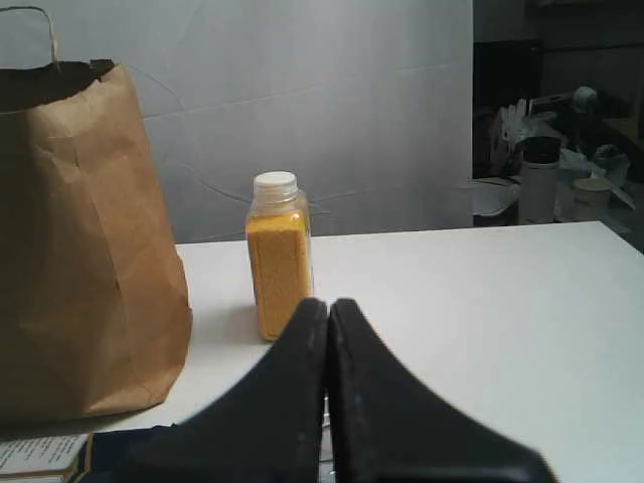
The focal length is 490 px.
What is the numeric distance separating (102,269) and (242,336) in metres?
0.187

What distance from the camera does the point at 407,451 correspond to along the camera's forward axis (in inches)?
2.20

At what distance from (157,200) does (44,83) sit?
14.9 cm

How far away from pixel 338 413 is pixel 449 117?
86.4cm

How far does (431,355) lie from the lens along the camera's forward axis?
1.510 feet

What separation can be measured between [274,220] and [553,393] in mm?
275

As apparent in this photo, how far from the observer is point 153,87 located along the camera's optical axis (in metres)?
0.861

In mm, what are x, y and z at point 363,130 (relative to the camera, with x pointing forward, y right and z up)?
(902, 78, 165)

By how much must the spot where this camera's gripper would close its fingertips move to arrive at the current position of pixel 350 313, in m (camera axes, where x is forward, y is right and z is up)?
(-0.013, 0.005, 0.014)

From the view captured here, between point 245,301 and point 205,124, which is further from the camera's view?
point 205,124

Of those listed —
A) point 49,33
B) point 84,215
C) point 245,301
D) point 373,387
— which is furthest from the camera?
point 49,33

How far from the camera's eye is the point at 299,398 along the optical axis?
2.83 inches

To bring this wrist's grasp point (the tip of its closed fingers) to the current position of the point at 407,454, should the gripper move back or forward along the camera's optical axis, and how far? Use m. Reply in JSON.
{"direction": "back", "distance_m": 0.065}

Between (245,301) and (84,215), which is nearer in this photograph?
(84,215)

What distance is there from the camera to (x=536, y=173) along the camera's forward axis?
1.108 metres

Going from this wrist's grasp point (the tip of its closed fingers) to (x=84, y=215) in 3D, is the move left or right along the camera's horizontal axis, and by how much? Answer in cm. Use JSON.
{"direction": "left", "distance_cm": 16.2}

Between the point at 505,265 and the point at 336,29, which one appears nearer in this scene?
the point at 505,265

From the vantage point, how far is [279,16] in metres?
0.825

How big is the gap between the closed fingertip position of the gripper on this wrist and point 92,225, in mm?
278

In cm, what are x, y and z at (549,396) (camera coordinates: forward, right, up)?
(40.5, 18.5, -14.2)

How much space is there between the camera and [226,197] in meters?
0.945

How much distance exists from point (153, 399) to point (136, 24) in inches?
25.36

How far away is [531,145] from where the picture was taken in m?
1.097

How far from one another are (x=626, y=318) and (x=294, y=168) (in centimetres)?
59.0

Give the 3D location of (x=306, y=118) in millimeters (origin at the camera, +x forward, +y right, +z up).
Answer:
(891, -26, 185)

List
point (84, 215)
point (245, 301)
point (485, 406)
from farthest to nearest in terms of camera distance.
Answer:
point (245, 301), point (485, 406), point (84, 215)

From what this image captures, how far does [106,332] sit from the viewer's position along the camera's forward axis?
373 mm
